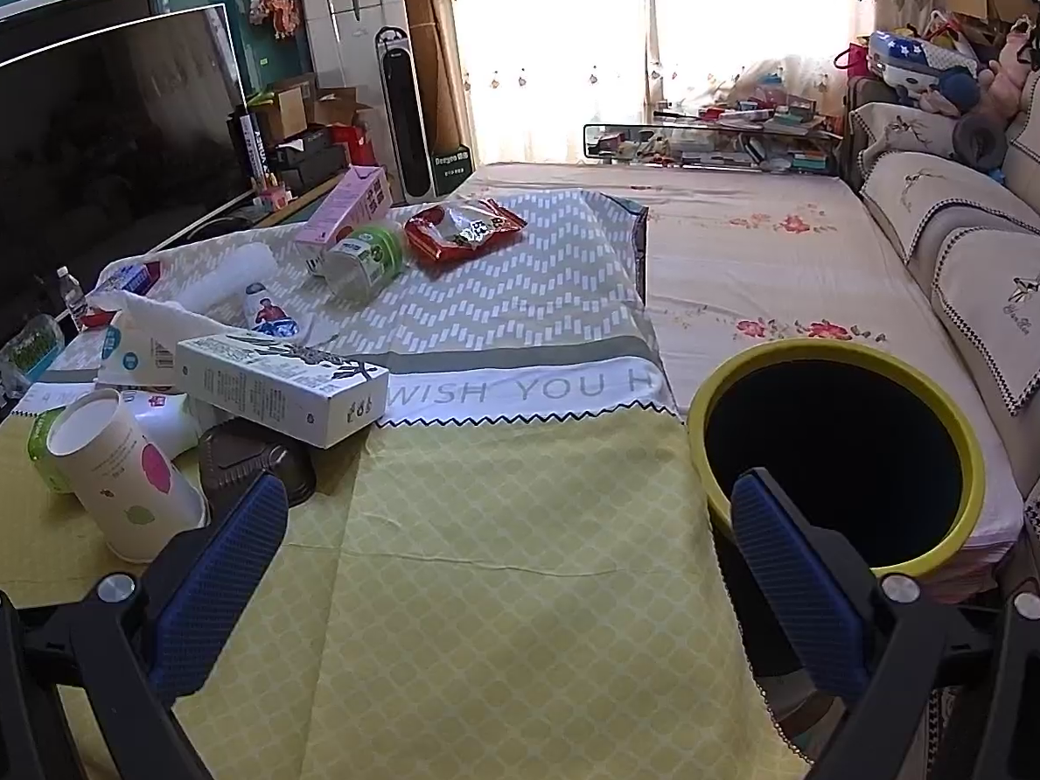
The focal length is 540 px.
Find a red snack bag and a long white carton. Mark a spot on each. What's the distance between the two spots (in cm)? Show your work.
Red snack bag: at (447, 233), depth ≈ 49.6 cm
Long white carton: at (310, 394), depth ≈ 25.6 cm
Difference in the image plane ≈ 12.8 cm
Depth difference = 49.6 − 25.6 = 24.0 cm
Straight-line distance = √(difference in the image plane² + depth difference²) = √(12.8² + 24.0²) = 27.2 cm
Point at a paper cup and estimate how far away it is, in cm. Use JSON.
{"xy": [141, 501], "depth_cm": 21.9}
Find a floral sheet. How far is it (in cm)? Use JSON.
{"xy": [753, 256], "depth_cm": 154.7}
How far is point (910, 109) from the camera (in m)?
1.56
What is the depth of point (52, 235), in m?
1.25
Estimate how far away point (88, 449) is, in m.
0.20
